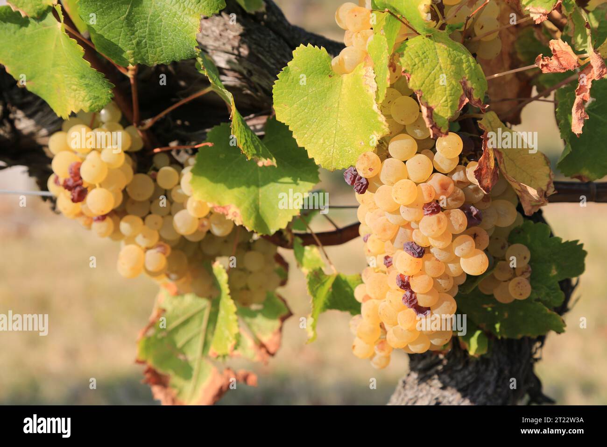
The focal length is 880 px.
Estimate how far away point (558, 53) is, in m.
0.41
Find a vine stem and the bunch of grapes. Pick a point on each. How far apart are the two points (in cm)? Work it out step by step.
Vine stem: at (173, 107), depth ≈ 51.0 cm
Bunch of grapes: at (153, 210), depth ≈ 53.4 cm
Difference in the image plane ≈ 6.2 cm
Depth difference = 53.4 - 51.0 = 2.4 cm
Straight-line distance = √(difference in the image plane² + depth difference²) = √(6.2² + 2.4²) = 6.6 cm
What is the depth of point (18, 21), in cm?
46.4
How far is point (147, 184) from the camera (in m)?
0.53
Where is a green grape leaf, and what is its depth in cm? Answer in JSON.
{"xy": [190, 347], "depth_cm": 59.6}
